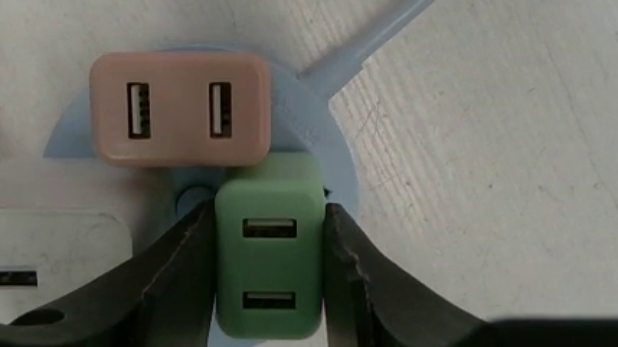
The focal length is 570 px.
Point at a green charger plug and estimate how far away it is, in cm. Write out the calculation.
Location: (270, 232)
Endpoints: (270, 154), (270, 337)
Size in pixels = 337 - 154 = 183 px
True size: about 4.6 cm
Depth = focal length * true size / size in pixels = 570 * 4.6 / 183 = 14.3 cm
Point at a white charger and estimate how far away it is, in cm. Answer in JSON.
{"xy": [3, 258], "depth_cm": 12.3}
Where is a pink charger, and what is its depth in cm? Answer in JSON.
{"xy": [180, 108], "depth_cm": 12.9}
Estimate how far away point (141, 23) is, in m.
0.19
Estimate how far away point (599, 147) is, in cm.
20.9
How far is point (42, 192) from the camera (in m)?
0.13
